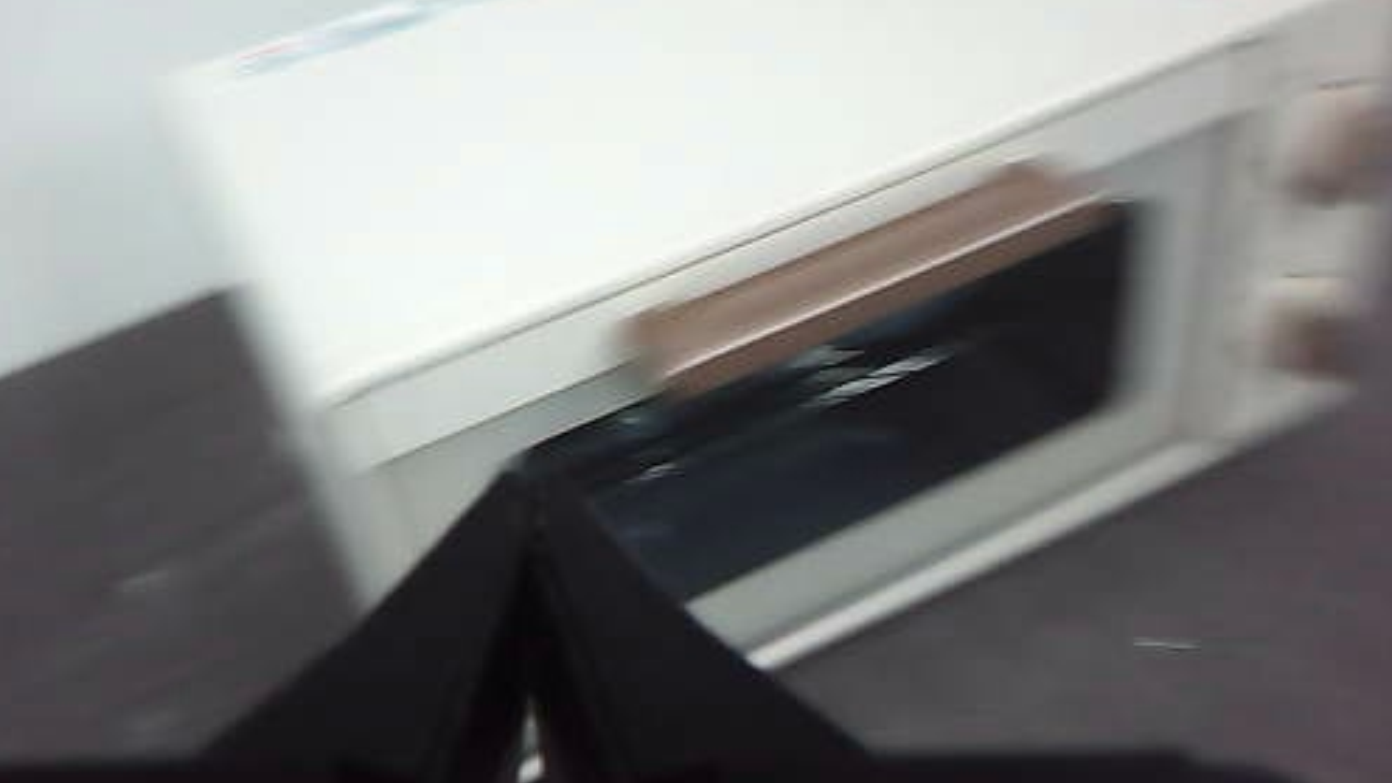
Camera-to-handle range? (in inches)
12.6 inches

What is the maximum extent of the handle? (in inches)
5.1 inches

